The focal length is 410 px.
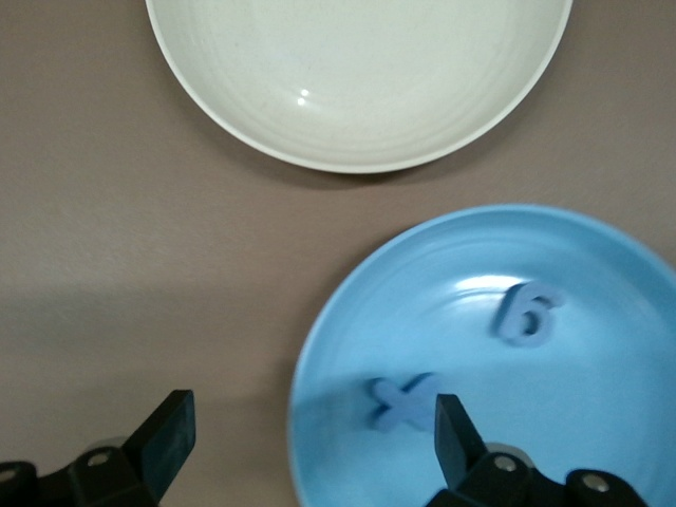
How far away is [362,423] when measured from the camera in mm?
201

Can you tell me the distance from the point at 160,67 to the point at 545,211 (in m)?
0.204

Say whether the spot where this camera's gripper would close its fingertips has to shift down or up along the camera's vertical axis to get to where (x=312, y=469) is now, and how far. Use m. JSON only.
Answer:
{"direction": "down", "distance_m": 0.035}

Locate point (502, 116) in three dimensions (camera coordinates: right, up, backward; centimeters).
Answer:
(7.2, 6.3, -18.1)

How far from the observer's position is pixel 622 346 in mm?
198

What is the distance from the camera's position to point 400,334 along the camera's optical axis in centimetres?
20.2

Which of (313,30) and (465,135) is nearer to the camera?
(465,135)

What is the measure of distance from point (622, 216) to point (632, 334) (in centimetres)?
6.0

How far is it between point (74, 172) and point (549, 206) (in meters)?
0.246

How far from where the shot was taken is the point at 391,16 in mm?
206

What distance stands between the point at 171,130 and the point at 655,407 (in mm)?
277

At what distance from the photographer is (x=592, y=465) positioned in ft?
0.655

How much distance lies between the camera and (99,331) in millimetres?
209

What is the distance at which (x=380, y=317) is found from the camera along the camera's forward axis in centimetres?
19.9

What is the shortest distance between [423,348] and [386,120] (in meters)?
0.114

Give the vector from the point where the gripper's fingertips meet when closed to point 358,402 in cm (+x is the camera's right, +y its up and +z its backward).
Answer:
(1.9, -0.9, -3.6)

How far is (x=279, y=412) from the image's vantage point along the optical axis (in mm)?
207

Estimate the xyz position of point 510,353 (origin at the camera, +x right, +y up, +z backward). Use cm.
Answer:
(8.3, -4.7, -20.0)

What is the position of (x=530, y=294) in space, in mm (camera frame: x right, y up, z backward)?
(91, -17, -197)

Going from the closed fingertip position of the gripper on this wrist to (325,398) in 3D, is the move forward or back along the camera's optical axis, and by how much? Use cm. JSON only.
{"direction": "forward", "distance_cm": 3.1}

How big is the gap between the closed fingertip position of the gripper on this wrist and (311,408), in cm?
2.7

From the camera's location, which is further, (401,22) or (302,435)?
(401,22)

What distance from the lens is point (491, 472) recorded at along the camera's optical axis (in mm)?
101

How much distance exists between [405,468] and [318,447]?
0.149 ft
